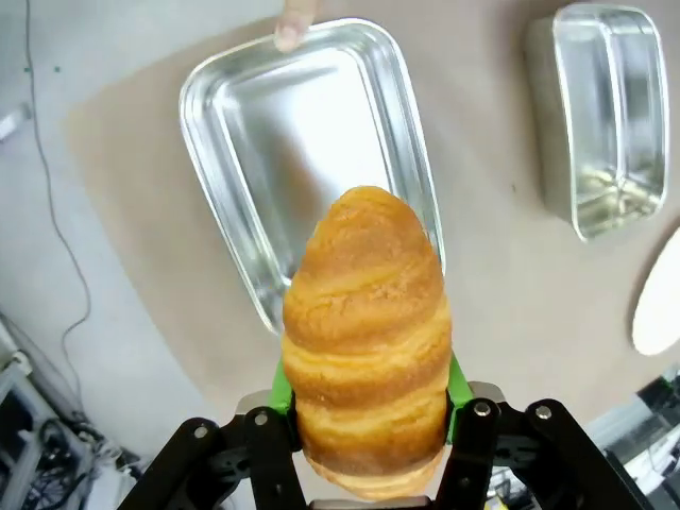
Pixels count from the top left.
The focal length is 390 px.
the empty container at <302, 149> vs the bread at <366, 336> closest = bread
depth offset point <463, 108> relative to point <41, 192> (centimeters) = -74.8
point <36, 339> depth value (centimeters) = 121.5
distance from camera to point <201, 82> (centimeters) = 18.9
